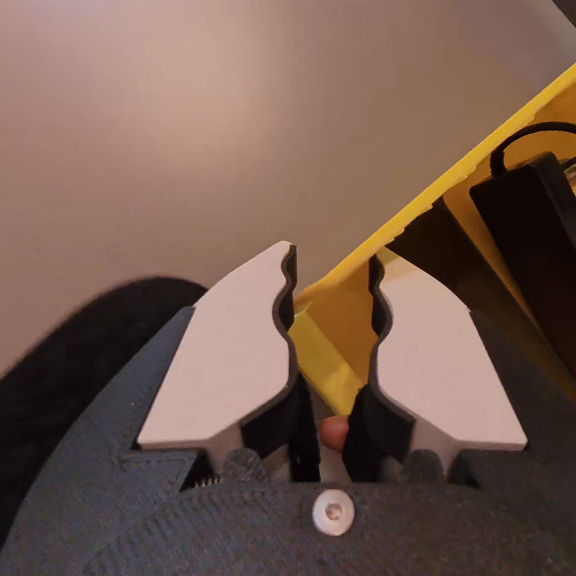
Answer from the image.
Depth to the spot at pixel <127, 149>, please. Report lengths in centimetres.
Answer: 18.9 centimetres.
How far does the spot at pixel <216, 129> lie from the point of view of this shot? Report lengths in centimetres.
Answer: 19.8 centimetres.
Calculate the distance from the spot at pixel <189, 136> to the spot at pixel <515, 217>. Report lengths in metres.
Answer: 0.188 metres.
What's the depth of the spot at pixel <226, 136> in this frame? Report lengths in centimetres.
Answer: 19.9 centimetres.
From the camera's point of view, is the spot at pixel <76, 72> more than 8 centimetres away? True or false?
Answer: True.
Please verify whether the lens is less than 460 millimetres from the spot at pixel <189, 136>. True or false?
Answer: True.
